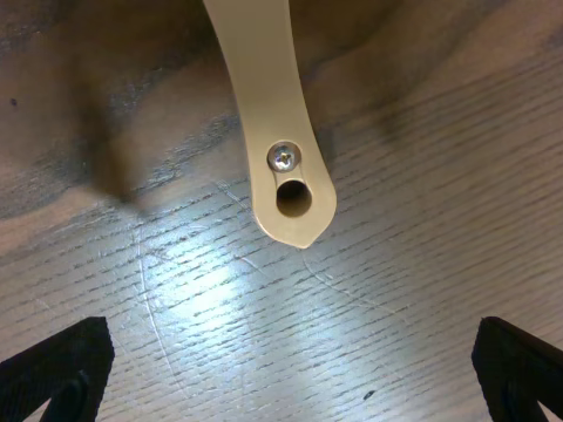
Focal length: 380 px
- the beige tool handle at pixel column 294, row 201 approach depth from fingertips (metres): 0.033
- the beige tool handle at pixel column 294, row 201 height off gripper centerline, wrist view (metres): 0.026 up
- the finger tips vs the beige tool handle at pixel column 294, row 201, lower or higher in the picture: lower
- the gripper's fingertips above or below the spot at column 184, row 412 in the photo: above
